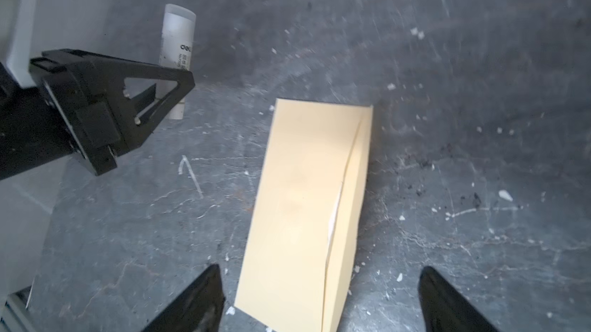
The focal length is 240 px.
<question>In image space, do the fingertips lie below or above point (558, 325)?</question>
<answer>In the 2D image, the fingertips are above point (558, 325).</answer>
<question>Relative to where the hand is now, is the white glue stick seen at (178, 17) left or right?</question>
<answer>Easy: left.</answer>
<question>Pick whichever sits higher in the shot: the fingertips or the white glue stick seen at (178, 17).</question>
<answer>The white glue stick seen at (178, 17) is higher in the shot.</answer>
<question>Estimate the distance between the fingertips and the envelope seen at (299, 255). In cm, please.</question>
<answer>That's about 15.7cm.</answer>
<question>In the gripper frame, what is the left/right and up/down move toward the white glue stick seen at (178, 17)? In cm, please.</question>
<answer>Move the gripper 12.9cm to the left and 8.3cm up.</answer>
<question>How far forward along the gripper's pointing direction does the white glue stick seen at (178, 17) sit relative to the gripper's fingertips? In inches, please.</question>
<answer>7.3in in the pointing direction.</answer>
